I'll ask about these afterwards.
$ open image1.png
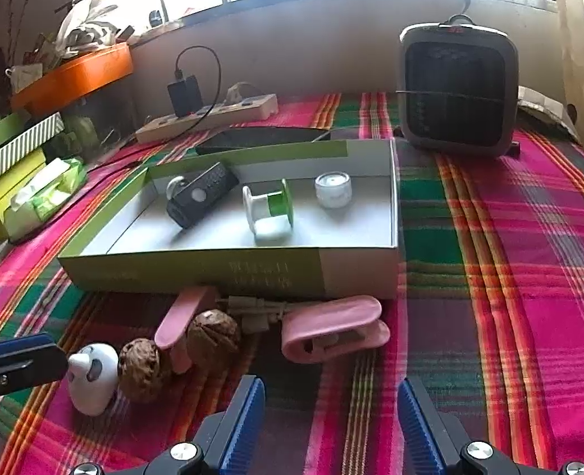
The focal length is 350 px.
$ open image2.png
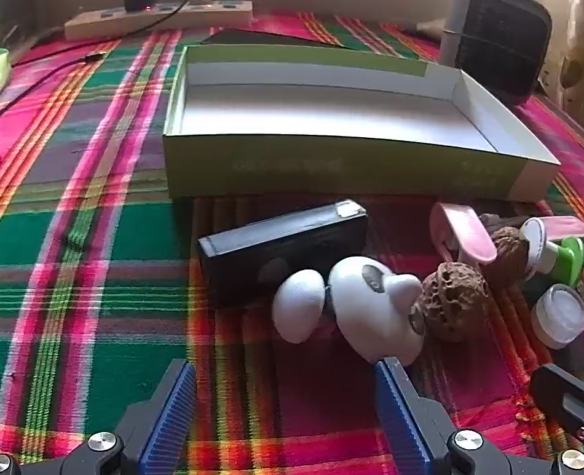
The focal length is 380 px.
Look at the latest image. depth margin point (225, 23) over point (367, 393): 30.1 centimeters
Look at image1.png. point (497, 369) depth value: 13.0 centimeters
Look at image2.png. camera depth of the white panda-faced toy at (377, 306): 12.2 centimeters
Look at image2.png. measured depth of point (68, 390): 11.0 centimeters
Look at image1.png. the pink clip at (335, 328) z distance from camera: 14.2 centimeters
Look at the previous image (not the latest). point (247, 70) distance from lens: 62.8 centimeters
